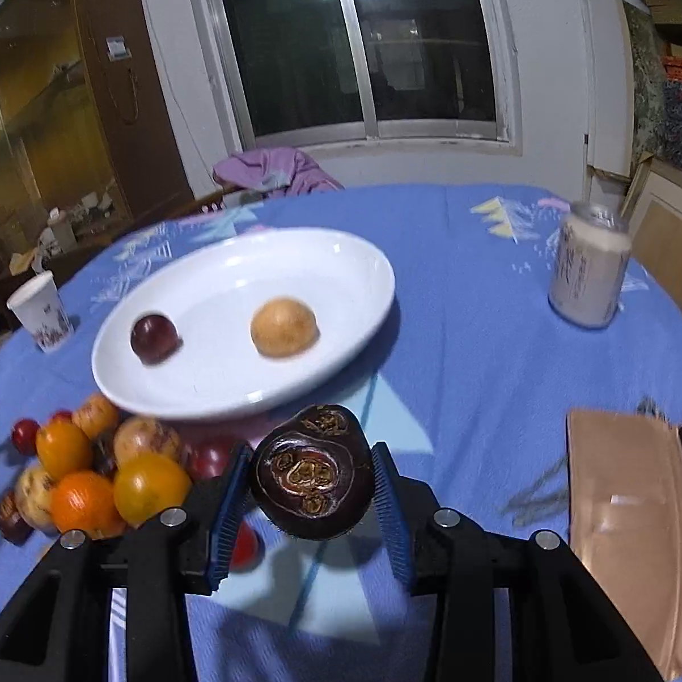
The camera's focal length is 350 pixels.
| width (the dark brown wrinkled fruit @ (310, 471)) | 1.6 inches |
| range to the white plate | 13.5 inches |
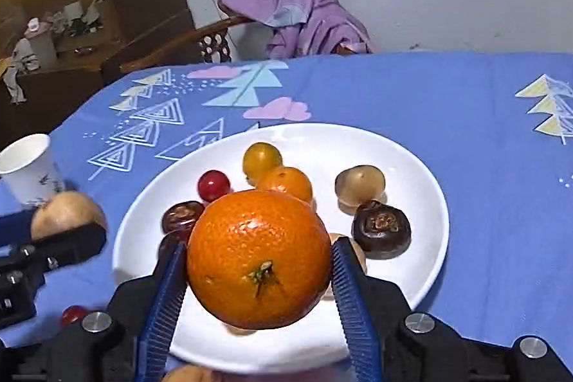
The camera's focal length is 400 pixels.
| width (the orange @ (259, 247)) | 1.7 inches |
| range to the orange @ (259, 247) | 4.3 inches |
